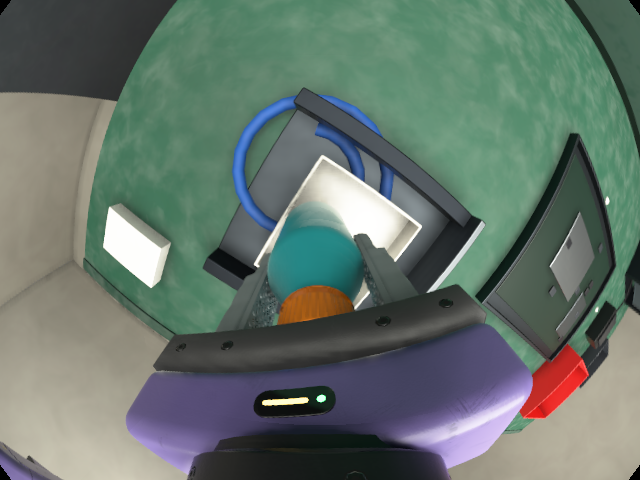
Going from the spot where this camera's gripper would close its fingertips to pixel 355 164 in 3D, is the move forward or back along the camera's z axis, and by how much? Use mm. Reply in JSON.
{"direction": "forward", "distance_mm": 65}

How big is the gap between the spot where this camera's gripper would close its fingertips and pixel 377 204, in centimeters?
11.6

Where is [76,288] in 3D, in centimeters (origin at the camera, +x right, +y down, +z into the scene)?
(-195.1, 38.9, 113.3)

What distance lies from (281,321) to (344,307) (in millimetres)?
24

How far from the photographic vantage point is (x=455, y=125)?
23.8 centimetres

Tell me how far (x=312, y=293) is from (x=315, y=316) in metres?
0.01

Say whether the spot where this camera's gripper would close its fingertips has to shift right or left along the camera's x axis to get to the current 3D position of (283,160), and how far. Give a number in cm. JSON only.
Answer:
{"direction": "left", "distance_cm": 4.0}

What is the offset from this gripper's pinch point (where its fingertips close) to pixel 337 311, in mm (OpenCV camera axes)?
(8, 12, -105)

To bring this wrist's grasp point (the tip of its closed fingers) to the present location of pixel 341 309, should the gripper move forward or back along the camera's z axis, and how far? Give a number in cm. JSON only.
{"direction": "back", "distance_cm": 10.2}

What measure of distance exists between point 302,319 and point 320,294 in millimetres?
16

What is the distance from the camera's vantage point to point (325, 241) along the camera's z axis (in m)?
0.12

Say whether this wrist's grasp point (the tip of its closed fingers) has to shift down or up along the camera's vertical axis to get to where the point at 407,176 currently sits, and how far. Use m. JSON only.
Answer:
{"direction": "up", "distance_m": 0.079}

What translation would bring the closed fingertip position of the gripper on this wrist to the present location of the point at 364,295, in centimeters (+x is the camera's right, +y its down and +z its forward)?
(5.4, 5.1, 8.2)

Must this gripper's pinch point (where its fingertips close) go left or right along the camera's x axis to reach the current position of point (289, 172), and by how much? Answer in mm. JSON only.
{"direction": "left", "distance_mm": 33}

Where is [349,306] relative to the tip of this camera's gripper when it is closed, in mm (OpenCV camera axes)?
(14, 13, -94)

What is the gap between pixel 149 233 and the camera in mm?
277

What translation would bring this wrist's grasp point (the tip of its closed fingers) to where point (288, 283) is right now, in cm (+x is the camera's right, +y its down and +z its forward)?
(-1.3, 0.7, -7.5)

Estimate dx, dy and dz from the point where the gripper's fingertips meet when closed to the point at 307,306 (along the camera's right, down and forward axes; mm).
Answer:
(-3, 10, -103)

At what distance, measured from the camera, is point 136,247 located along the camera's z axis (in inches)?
10.71

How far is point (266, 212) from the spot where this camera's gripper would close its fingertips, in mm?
123
